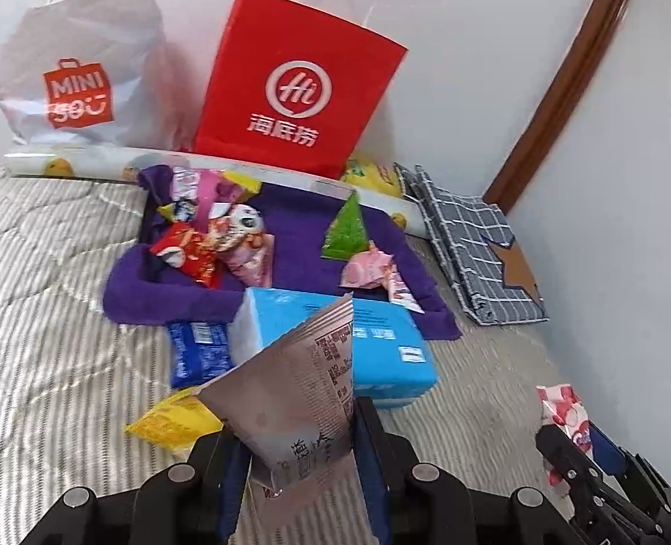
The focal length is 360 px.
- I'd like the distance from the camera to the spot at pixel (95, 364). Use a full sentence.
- Along the camera's viewing axis, the spot at pixel (95, 364) is 8.4 inches out.
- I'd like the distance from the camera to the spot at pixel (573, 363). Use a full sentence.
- Along the camera's viewing axis, the spot at pixel (573, 363) is 23.5 inches out.
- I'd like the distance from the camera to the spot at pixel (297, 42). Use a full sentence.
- Along the camera's viewing axis, the spot at pixel (297, 42) is 15.1 inches out.
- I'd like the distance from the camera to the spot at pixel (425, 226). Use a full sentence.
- Along the camera's viewing axis, the spot at pixel (425, 226) is 23.2 inches out.
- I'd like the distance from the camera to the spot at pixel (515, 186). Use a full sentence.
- Along the camera's viewing axis, the spot at pixel (515, 186) is 30.5 inches out.
